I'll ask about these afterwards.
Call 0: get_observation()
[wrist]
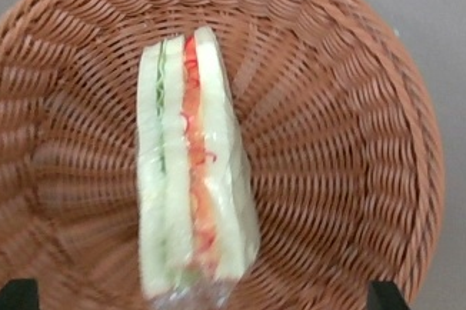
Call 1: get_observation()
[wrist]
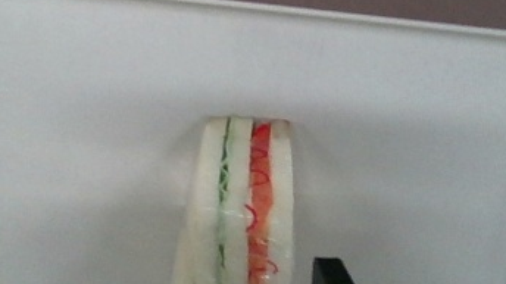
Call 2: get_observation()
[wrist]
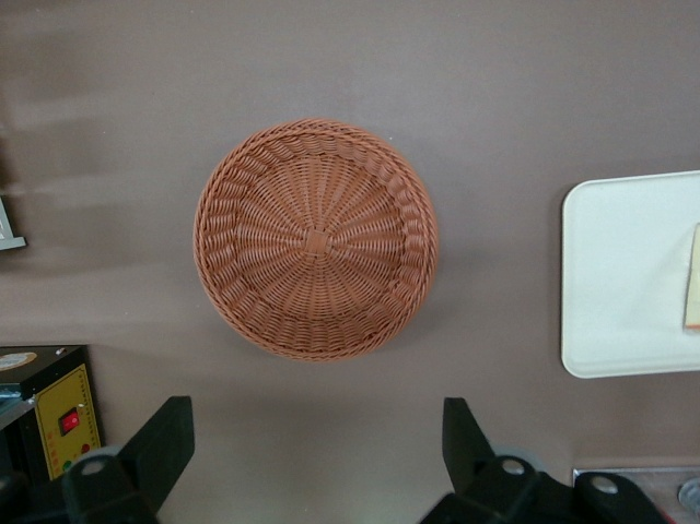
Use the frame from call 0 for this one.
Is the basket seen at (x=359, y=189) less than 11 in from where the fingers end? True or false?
True
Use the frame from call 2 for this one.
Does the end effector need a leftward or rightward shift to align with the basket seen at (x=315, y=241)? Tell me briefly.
Left!
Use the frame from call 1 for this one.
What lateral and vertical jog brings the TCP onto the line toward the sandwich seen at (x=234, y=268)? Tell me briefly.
You'd go 1.3 in to the right and 2.0 in down.
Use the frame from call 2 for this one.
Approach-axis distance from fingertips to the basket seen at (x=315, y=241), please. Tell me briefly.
15.3 in more.
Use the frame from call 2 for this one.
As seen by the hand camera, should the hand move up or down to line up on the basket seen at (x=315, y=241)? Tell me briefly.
The answer is up.
